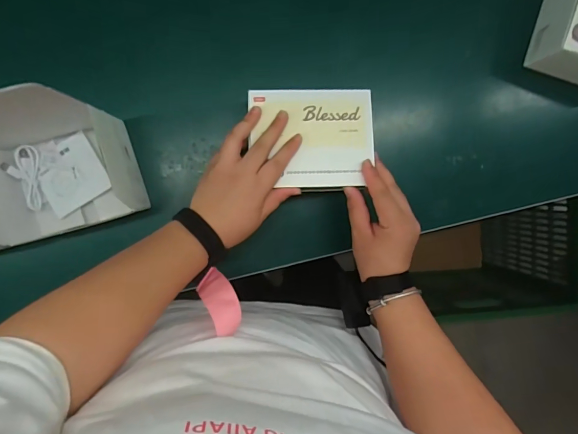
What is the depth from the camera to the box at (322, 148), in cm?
44.6
